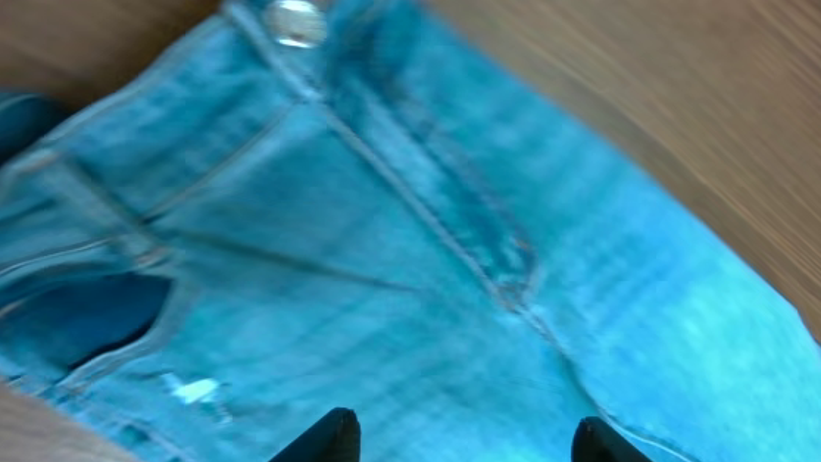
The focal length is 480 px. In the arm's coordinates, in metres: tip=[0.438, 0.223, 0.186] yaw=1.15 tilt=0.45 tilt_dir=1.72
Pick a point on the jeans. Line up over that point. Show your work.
Jeans: at (328, 227)
Going straight down, the gripper lands at: (341, 259)
Gap right in the picture: about -0.005 m
Gap up in the picture: about 0.018 m
Picture right, in the arm's axes = (cos(yaw), sin(yaw)) = (cos(1.15), sin(1.15)) = (0.408, 0.913)
Picture up, in the arm's axes = (-sin(yaw), cos(yaw)) = (-0.913, 0.408)
Move = gap right * picture right + gap up * picture up = -0.005 * (0.408, 0.913) + 0.018 * (-0.913, 0.408) = (-0.018, 0.003) m
New position = tip + move = (0.438, 0.223) + (-0.018, 0.003) = (0.420, 0.226) m
Length of the move = sqrt((-0.018)^2 + 0.003^2) = 0.018 m
Lined up before the move (within 0.02 m)? 0.018 < 0.02, so yes
